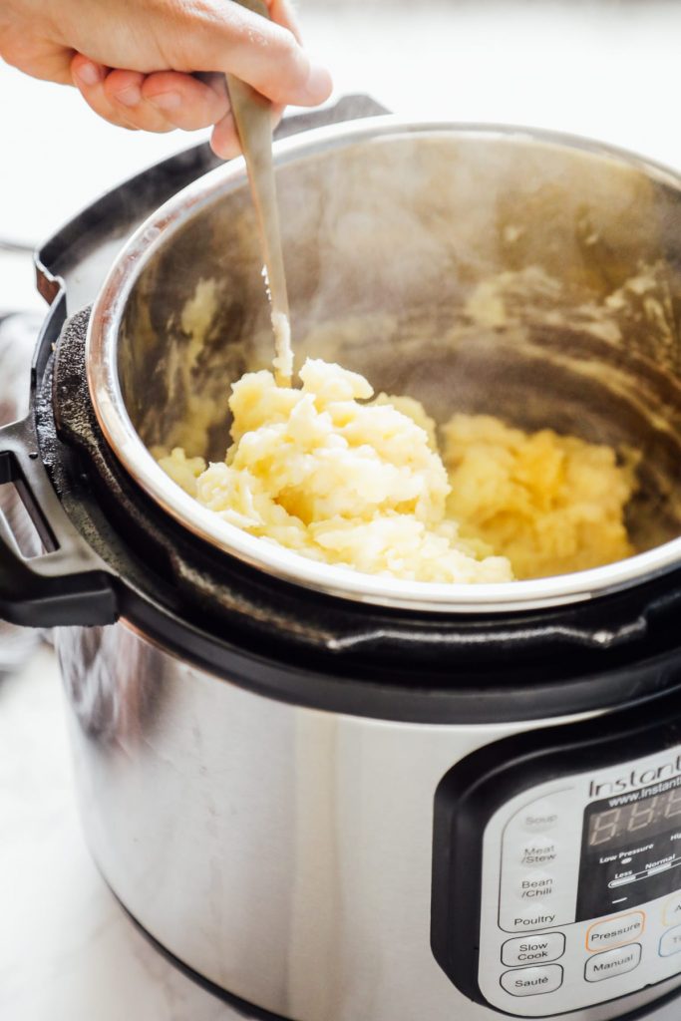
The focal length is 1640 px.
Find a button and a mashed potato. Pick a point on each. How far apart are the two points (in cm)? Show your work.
Button: pixel (533, 980), depth: about 52.9 cm
Mashed potato: pixel (403, 485), depth: about 59.6 cm
Gap in the image plane: about 16.5 cm
Depth gap = 59.6 - 52.9 = 6.7 cm
Distance = sqrt(gap in the image plane^2 + depth gap^2) = sqrt(16.5^2 + 6.7^2) = 17.8 cm
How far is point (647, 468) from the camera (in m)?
0.710
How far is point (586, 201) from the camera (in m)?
0.663
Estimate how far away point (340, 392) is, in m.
0.614
